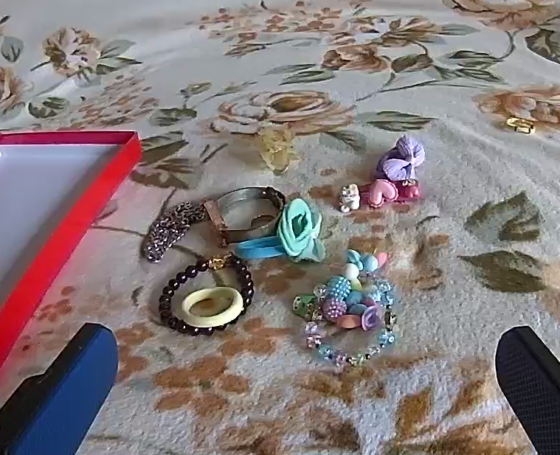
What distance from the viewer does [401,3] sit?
58.1 cm

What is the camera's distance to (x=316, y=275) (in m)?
0.278

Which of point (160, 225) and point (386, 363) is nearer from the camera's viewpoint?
point (386, 363)

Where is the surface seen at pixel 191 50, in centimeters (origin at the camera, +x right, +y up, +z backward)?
(-13.3, 25.8, -62.4)

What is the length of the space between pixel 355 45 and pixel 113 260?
419 mm

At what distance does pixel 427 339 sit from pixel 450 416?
48mm

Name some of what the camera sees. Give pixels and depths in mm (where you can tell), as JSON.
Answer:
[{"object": "teal flower", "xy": [297, 233], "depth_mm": 295}, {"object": "colourful bead bracelet", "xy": [351, 310]}, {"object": "pale yellow clip", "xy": [274, 142], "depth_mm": 371}, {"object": "dark chain", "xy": [170, 236]}, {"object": "yellow ring band", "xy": [210, 303]}, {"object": "watch", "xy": [247, 209], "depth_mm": 345}]

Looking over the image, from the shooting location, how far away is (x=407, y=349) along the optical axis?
21.7 centimetres

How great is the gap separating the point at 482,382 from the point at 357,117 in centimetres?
29.5

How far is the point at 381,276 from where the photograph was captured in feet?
0.872

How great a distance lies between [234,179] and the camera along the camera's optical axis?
1.243ft

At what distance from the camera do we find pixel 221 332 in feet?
0.809

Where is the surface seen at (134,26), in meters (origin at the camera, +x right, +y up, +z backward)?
(-0.226, 0.303, -0.620)

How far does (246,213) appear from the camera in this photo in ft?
1.121

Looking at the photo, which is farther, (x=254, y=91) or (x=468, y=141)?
(x=254, y=91)

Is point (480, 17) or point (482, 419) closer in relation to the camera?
point (482, 419)

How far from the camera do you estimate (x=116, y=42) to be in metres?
0.629

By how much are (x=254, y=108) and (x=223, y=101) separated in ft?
0.154
